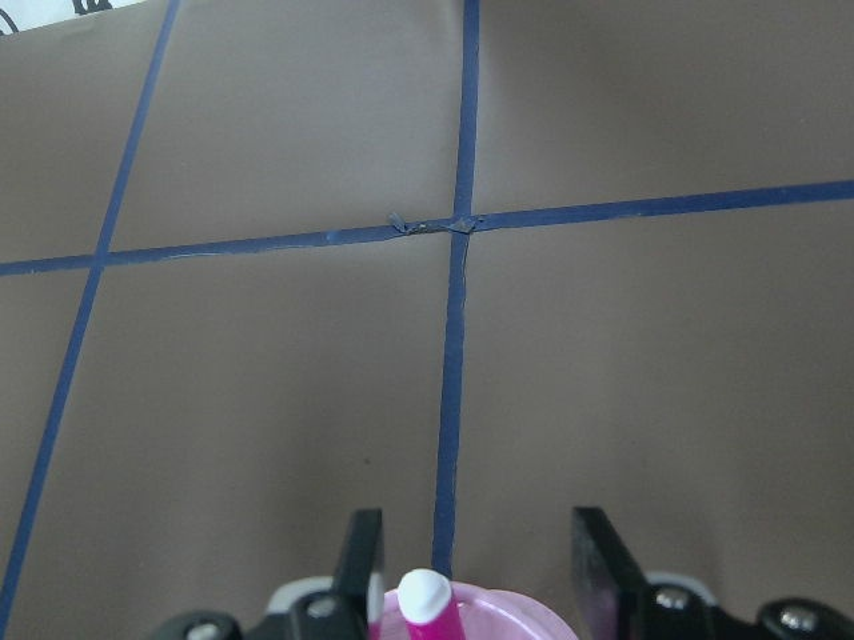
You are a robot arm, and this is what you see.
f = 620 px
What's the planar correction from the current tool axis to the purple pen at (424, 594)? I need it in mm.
You'd move 14 mm left and 22 mm down.
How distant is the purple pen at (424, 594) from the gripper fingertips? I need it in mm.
30 mm away.
